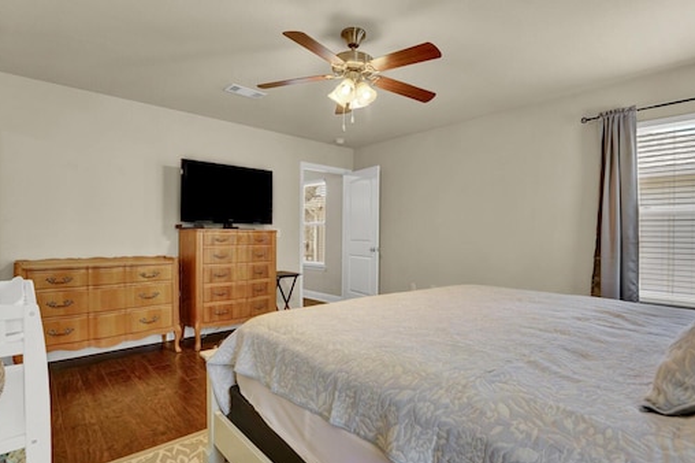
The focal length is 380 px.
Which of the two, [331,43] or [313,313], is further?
[331,43]

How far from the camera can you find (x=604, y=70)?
3.02 m

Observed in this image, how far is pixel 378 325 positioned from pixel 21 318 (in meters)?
1.19

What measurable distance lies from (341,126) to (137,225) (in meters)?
2.49

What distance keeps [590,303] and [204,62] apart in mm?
3176

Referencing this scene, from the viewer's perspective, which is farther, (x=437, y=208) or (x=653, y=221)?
(x=437, y=208)

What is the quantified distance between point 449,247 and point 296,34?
3.26m

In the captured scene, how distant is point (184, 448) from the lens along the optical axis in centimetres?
212

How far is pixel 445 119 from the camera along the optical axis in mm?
4418

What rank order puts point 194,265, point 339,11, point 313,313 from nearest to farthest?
point 313,313 < point 339,11 < point 194,265

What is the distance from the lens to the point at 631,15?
227 centimetres

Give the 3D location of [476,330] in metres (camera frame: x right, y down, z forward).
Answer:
(0.54, 0.42, 1.58)

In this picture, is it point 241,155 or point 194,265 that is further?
point 241,155

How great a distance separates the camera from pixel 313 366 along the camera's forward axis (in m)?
1.32

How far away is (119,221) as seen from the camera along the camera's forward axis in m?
3.88

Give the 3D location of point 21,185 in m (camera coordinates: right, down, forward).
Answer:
(-2.79, -0.39, 3.41)

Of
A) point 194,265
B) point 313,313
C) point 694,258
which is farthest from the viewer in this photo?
point 194,265

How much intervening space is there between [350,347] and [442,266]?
3542mm

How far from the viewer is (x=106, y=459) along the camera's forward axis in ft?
6.69

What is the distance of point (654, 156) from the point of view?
3.16 m

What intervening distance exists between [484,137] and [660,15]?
6.65ft

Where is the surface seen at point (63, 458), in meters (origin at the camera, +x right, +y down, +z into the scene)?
(-1.47, 1.18, 2.04)

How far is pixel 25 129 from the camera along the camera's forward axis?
344 cm
